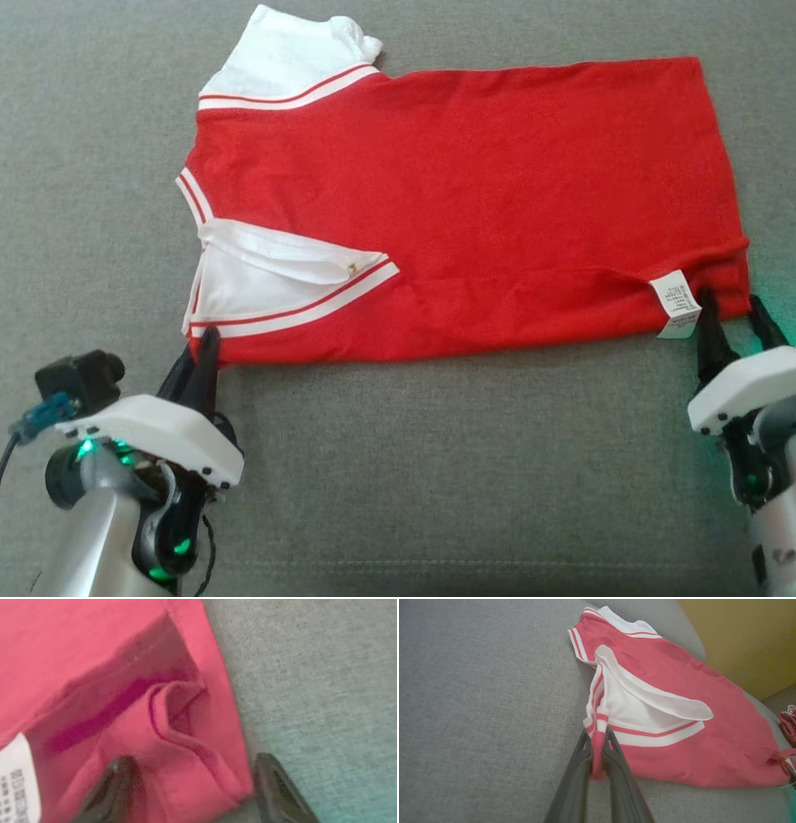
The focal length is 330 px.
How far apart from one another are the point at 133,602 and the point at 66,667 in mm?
46

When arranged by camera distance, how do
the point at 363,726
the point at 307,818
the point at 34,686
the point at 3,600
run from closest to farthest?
the point at 307,818, the point at 363,726, the point at 34,686, the point at 3,600

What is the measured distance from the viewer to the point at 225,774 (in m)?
0.094

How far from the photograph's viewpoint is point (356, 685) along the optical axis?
0.107 meters

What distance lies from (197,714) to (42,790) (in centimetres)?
5.2

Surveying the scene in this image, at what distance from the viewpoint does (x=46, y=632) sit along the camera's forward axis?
6.73 inches

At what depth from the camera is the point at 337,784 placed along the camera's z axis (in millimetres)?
91

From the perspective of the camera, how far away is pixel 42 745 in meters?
0.097

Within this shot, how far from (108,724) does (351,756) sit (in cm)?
7.3

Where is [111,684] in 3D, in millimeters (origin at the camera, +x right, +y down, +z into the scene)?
(-26, -8, 99)

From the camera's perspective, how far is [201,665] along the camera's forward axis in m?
0.121

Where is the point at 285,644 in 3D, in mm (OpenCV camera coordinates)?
(31, -24, 124)

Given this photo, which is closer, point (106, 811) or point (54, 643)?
point (106, 811)

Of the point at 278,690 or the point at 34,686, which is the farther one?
the point at 34,686

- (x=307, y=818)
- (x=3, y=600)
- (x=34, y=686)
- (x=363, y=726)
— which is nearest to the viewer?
(x=307, y=818)

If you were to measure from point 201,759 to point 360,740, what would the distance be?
0.046 meters

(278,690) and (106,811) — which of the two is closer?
(106,811)

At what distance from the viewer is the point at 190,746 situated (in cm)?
9.6

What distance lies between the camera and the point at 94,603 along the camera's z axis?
0.575 feet

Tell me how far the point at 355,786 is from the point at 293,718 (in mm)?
27

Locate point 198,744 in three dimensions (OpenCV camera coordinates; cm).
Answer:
(0.0, 1.0, 9.6)

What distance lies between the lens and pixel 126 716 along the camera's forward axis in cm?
10.1
